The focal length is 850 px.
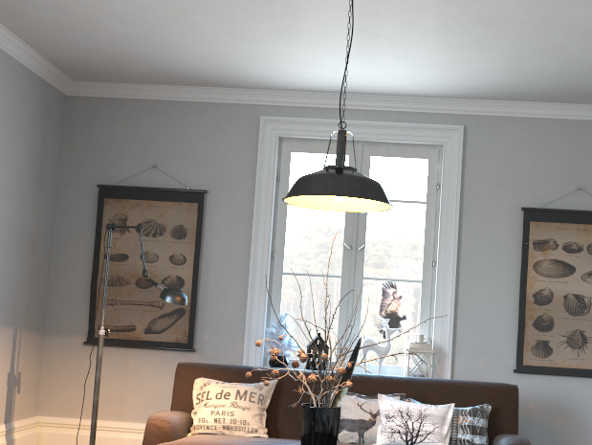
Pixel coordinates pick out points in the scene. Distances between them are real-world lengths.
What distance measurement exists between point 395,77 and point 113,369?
2798mm

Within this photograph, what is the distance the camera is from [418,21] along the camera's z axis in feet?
14.7

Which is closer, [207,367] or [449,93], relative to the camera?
[207,367]

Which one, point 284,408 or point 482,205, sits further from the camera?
point 482,205

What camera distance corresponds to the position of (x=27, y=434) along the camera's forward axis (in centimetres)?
580

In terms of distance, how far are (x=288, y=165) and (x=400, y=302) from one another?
4.14 ft

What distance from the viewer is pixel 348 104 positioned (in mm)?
6022

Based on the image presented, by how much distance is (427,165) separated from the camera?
5.97m

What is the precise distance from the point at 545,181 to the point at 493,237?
53cm

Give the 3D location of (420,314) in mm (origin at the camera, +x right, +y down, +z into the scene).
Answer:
(865, 639, 5843)

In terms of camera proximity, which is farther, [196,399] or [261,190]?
[261,190]

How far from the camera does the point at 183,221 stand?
6.03m

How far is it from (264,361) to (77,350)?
1.32 meters

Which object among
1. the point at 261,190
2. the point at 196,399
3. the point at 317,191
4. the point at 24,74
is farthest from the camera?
the point at 261,190

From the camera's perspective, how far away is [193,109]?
6171 millimetres

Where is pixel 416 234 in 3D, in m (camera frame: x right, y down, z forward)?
(0.85, 0.09, 5.92)

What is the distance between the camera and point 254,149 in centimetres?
608

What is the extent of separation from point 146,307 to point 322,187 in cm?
272

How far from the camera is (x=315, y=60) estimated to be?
5.30m

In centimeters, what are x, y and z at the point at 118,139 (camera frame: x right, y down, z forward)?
(-127, -59, 621)

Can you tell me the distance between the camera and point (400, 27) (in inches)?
181

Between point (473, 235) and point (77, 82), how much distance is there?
3.02 metres

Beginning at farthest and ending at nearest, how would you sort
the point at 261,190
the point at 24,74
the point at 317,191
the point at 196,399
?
the point at 261,190
the point at 24,74
the point at 196,399
the point at 317,191
